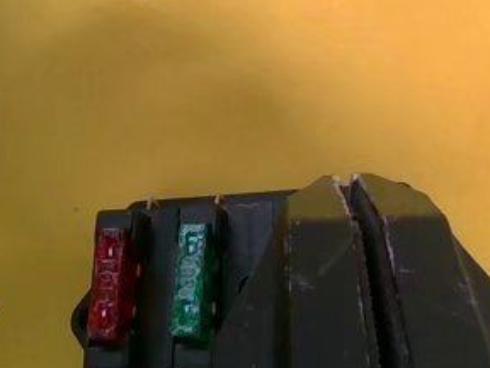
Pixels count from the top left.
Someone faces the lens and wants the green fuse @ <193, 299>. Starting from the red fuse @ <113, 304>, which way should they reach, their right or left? Left
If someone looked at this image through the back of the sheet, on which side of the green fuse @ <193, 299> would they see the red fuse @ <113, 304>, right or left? Right
